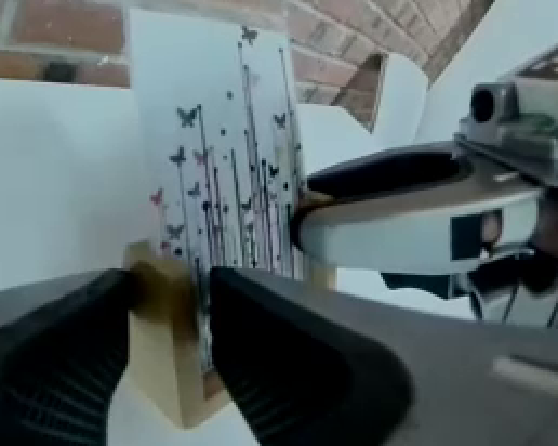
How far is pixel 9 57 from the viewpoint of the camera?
0.559 feet

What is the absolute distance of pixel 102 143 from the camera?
210mm

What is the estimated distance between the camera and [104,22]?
206 millimetres

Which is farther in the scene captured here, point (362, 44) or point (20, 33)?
point (362, 44)

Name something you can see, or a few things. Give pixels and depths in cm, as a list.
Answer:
- wooden bottom rail (169, 325): 10.6 cm

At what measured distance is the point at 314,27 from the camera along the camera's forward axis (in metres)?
0.428

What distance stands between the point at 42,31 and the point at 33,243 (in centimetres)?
16.9

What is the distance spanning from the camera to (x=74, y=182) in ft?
0.582

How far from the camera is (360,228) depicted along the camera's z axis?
0.456 ft

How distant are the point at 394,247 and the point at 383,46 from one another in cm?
68.3

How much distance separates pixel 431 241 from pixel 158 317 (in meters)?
0.103

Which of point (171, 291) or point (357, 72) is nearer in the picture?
point (171, 291)

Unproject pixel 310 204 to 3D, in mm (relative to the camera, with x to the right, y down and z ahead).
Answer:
(14, -8, 158)

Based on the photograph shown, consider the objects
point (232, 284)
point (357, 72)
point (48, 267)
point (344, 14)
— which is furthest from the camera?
point (357, 72)

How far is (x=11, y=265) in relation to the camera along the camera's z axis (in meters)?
0.128

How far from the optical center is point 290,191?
149 millimetres

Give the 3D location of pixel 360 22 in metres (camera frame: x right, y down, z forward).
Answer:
(0.159, -0.328, 0.509)
